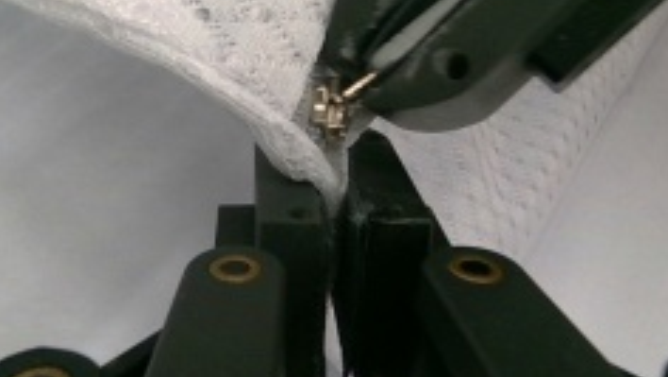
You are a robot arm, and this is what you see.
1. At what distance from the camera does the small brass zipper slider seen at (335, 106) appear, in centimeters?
7.7 cm.
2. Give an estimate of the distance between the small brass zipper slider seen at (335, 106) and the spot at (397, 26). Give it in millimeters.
14 mm.
